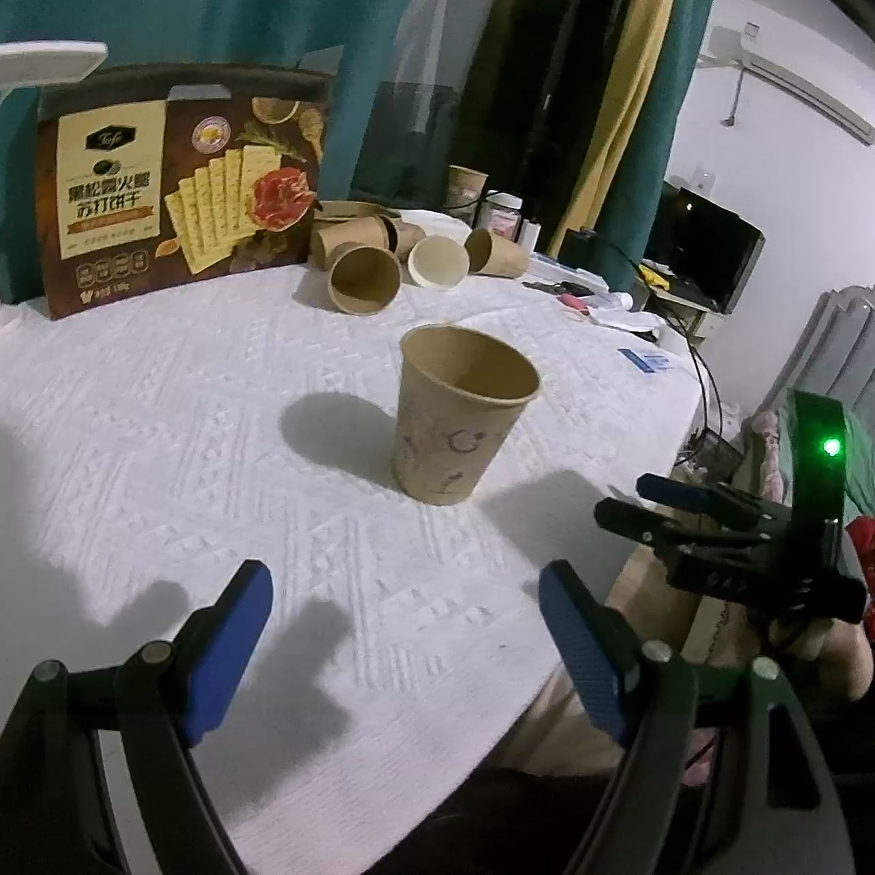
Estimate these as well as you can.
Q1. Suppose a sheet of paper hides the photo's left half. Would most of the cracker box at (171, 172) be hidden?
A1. Yes.

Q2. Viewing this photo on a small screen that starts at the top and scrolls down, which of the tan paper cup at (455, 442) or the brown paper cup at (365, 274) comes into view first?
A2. The brown paper cup.

